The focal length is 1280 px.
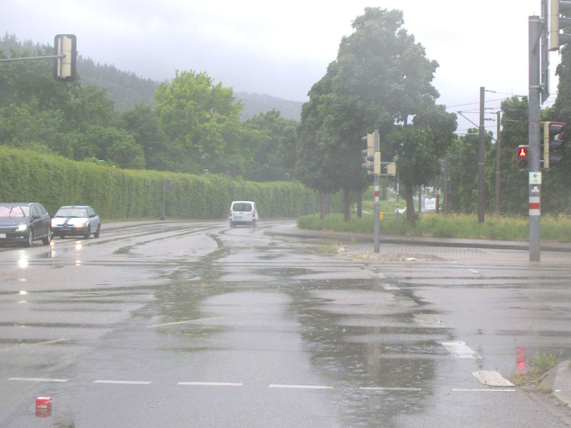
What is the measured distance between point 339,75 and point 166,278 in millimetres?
41697

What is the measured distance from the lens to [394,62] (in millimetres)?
52497

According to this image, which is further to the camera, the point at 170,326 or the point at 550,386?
the point at 170,326

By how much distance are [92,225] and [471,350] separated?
40849mm

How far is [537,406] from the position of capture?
30.0ft

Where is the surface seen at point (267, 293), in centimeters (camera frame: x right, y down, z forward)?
(-28, 123, 2000)

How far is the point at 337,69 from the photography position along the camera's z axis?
64.3 metres

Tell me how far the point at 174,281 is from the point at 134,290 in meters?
2.34

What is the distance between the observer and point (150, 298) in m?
18.9

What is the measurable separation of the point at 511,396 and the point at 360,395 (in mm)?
1169

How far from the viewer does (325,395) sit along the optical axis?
31.4ft

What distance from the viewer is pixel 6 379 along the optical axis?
10.3 metres

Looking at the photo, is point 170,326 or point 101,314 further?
point 101,314

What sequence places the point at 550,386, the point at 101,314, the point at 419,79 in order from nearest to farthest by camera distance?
the point at 550,386, the point at 101,314, the point at 419,79

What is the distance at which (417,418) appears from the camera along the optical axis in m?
8.73

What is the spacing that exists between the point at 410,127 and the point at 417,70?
2344 millimetres

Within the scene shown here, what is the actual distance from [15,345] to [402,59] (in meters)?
41.4

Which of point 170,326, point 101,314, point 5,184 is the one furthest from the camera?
point 5,184

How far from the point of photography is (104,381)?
1056cm

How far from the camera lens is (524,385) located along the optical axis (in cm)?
1024

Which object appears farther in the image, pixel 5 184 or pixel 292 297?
pixel 5 184

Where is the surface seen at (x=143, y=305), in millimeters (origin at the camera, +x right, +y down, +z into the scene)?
(-1921, 1236, 17397)

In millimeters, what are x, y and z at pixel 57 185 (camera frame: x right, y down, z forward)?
(-12693, -1563, 71606)
